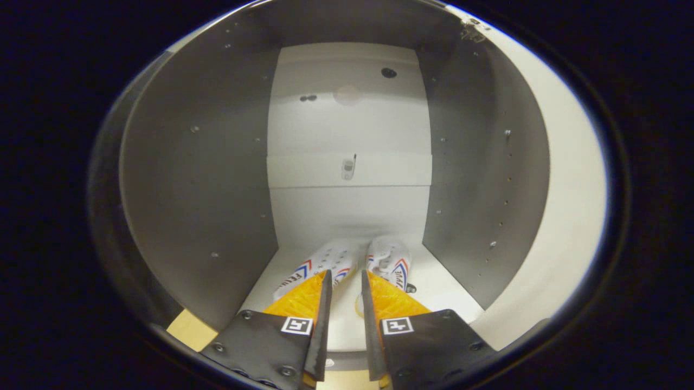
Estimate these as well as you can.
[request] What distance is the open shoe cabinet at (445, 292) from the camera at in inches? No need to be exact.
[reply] 8 inches.
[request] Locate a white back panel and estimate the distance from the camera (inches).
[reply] (349, 136), 12 inches
